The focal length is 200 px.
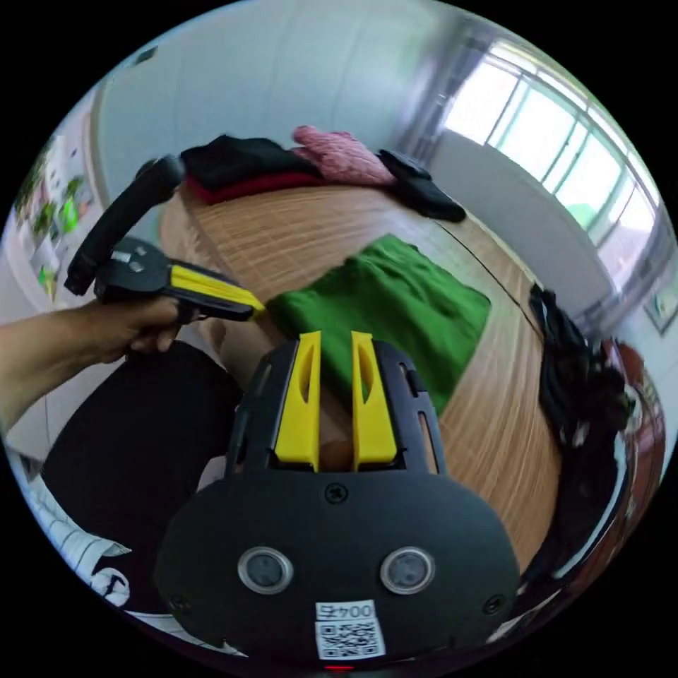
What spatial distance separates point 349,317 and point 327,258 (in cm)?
16.9

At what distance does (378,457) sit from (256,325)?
271 mm

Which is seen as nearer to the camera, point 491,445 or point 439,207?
point 491,445

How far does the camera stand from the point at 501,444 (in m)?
0.296

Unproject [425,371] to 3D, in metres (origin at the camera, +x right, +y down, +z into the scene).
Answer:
(0.131, 0.040, 0.291)

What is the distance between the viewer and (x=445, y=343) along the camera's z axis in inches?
12.19

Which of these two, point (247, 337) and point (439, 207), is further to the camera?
point (439, 207)

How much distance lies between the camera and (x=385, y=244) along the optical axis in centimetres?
39.8

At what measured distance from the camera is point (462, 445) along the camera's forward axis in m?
0.276

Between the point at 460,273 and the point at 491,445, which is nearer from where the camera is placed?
the point at 491,445

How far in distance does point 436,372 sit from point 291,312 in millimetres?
238

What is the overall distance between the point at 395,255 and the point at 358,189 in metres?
0.534

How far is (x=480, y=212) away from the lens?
5.273 ft

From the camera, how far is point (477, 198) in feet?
5.032

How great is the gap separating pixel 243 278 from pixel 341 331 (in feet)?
0.642

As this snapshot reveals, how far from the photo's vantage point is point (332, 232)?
447 mm

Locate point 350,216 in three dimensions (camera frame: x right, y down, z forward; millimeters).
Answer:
(28, -384, 515)

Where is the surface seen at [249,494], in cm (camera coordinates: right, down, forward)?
(-2.6, 4.2, 4.3)

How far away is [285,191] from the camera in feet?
1.707

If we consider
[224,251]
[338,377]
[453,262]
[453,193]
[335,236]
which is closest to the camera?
[338,377]

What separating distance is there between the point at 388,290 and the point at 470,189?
248.1 cm

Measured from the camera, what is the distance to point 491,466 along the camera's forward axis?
26.7 cm

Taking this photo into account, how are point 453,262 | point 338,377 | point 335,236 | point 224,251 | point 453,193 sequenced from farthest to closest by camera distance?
point 453,193 → point 453,262 → point 335,236 → point 224,251 → point 338,377
